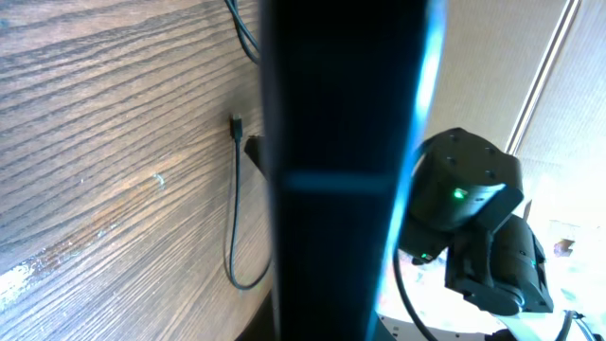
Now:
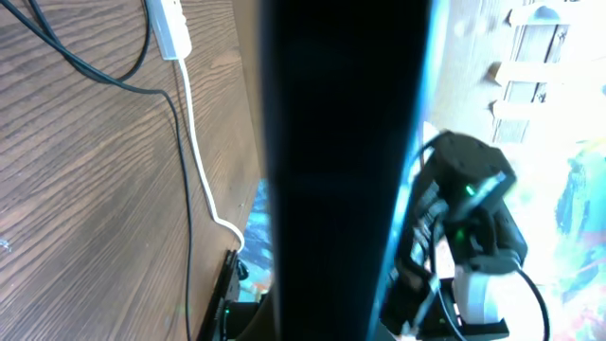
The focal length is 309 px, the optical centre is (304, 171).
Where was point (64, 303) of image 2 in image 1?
[181, 246]
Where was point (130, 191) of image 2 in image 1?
[248, 164]
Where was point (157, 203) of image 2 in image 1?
[263, 181]
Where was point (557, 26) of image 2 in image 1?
out of view
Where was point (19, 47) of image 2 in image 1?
[213, 21]
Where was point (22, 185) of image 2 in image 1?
[183, 136]
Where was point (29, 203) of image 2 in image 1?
[184, 152]
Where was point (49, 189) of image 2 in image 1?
[198, 145]
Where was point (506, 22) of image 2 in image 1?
out of view
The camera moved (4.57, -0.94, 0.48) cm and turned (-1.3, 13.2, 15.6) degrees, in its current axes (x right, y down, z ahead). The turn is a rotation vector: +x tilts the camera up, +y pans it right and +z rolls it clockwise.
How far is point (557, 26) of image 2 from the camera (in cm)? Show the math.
Match in image 1: out of view, so can't triangulate
Depth by eye ≈ 78.8 cm
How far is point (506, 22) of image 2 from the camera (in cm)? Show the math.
Match in image 1: out of view, so can't triangulate
Depth by eye ≈ 79.6 cm
